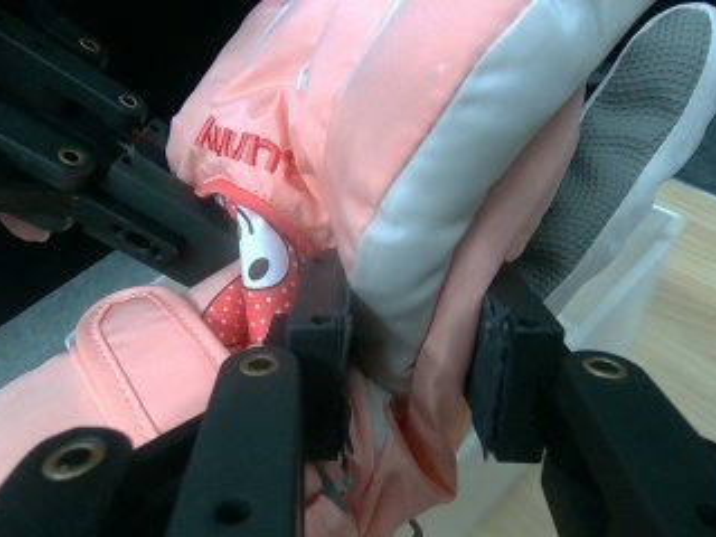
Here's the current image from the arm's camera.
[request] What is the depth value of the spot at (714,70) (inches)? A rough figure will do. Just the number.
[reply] 4
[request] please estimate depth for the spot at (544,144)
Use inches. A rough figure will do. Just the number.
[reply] 3
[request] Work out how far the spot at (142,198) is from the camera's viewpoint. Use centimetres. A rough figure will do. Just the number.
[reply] 11
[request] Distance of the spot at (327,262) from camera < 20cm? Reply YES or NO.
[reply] YES
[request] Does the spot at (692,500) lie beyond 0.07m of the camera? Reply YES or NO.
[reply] NO
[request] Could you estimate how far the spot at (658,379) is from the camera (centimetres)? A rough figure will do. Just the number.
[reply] 34
